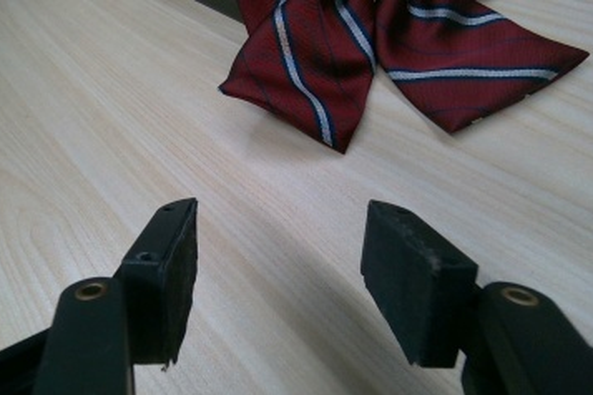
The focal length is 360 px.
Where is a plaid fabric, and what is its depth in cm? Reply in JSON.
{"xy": [467, 62], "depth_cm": 15.3}
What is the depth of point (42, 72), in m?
0.23
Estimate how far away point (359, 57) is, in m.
0.16
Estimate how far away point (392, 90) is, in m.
0.16
